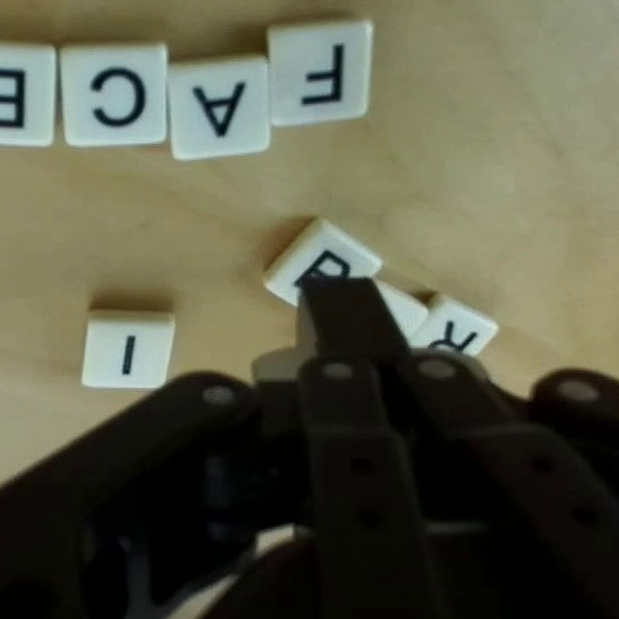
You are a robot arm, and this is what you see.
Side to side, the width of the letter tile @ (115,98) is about 1.9 cm.
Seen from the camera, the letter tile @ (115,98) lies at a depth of 15.4 cm.
